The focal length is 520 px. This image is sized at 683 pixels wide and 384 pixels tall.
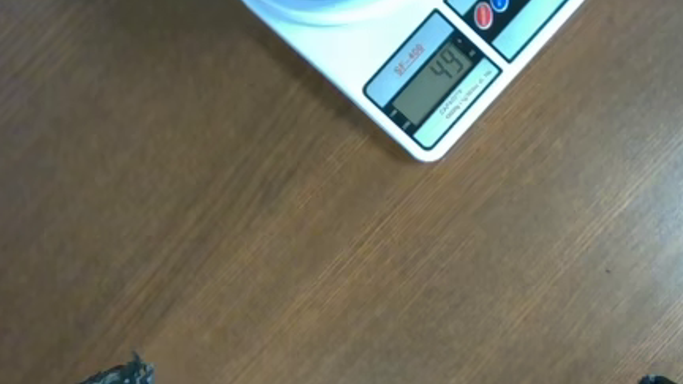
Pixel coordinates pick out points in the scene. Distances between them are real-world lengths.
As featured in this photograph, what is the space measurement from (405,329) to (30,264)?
0.813ft

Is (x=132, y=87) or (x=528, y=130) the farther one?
(x=132, y=87)

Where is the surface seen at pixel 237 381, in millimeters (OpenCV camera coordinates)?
(-64, 120, 326)

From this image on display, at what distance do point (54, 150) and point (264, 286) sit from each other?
0.17m

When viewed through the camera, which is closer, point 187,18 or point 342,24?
point 342,24

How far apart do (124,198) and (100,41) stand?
107mm

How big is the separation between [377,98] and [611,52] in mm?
152

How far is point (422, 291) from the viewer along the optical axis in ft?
1.03

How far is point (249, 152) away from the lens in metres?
0.34

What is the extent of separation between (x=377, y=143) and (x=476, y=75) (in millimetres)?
74

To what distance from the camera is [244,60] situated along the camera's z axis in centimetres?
34.8

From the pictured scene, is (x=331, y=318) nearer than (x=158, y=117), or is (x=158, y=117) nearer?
(x=331, y=318)

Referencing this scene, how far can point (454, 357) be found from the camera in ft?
1.00

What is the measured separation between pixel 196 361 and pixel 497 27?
0.915ft

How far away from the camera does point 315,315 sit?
32.3cm

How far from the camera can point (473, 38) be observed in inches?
12.14

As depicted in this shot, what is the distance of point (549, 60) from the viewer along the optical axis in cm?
31.7

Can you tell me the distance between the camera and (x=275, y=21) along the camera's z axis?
32.3 centimetres

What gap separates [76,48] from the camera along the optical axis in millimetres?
368

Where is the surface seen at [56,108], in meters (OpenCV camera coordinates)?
(-0.187, -0.055, 0.365)

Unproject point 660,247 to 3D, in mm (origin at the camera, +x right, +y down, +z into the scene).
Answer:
(196, 34, 294)
